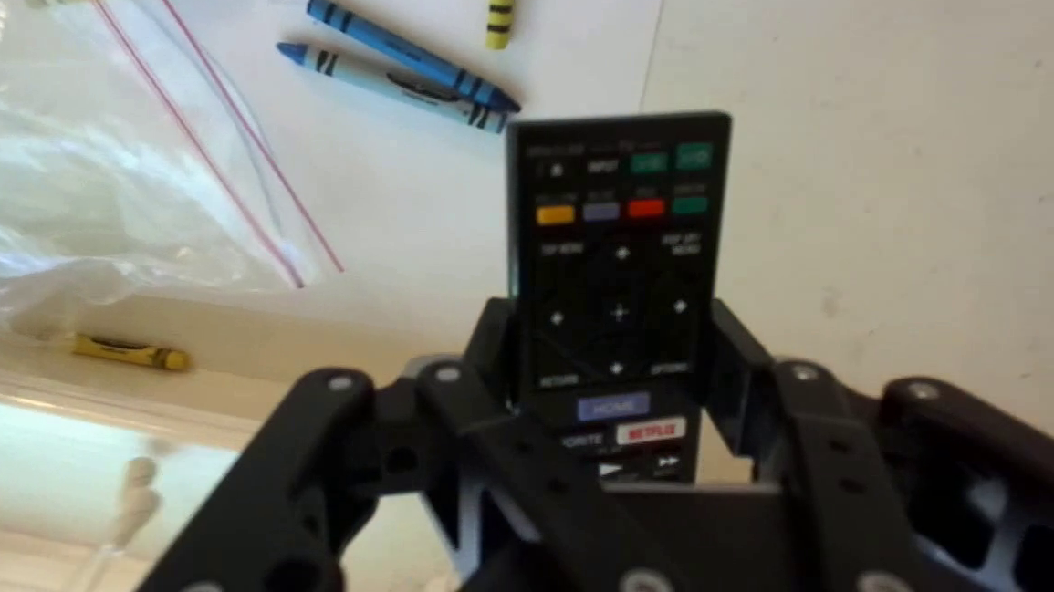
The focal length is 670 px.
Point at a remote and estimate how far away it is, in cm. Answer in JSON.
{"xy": [618, 178], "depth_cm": 14.2}
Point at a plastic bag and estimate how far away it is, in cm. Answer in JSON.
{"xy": [90, 189], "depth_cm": 29.5}
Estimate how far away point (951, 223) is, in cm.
25.6
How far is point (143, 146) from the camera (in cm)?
28.3
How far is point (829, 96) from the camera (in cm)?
23.8
